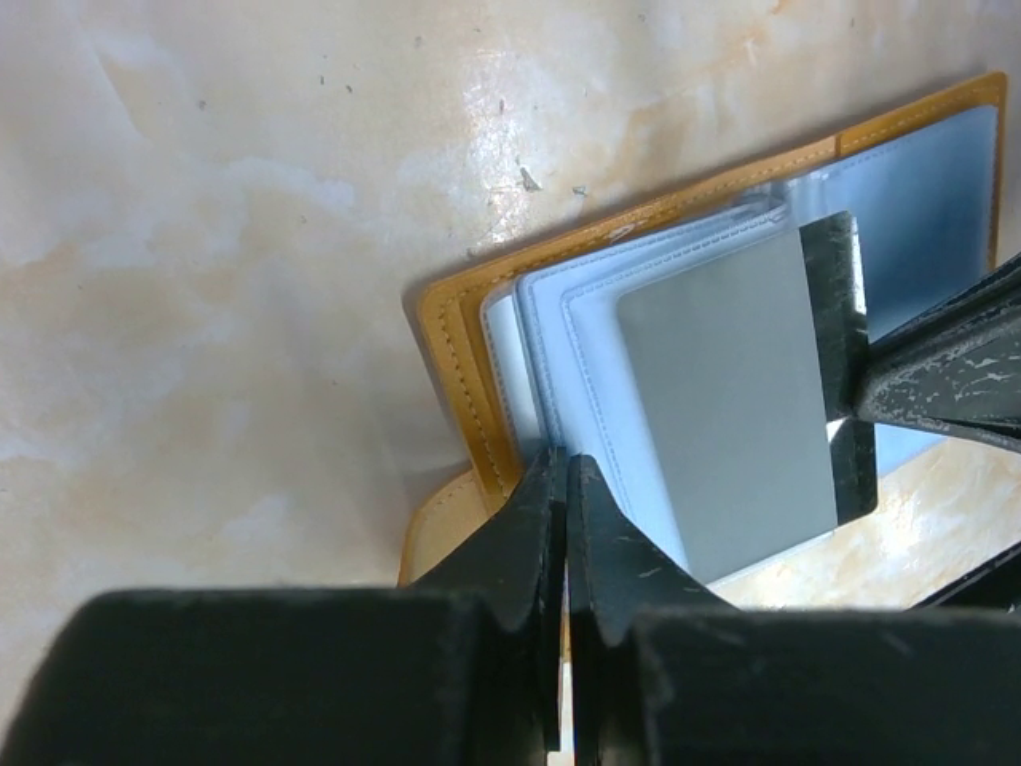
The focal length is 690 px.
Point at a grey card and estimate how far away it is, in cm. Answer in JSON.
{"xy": [718, 326], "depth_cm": 14.7}
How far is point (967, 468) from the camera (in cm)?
23.8
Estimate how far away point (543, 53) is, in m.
0.13
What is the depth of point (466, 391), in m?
0.14
